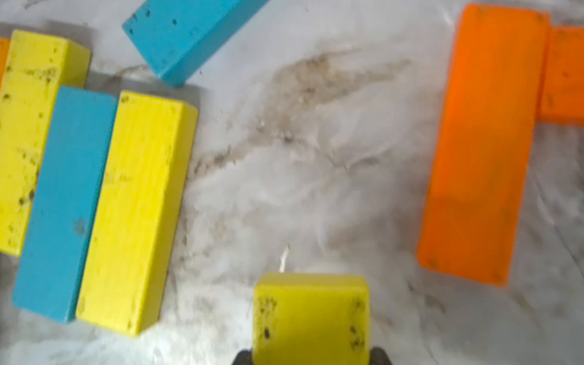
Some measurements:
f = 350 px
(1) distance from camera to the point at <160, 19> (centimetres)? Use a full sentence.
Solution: Looking through the camera, the point at <160, 19> is about 14.7 cm away.
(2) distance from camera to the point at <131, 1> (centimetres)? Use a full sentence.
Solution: Looking through the camera, the point at <131, 1> is about 16.6 cm away.
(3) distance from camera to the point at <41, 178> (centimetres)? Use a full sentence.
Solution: Looking through the camera, the point at <41, 178> is about 15.7 cm away.
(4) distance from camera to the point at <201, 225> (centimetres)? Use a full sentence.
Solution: Looking through the camera, the point at <201, 225> is about 15.6 cm away.
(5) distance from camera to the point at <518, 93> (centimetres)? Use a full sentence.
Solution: Looking through the camera, the point at <518, 93> is about 11.5 cm away.
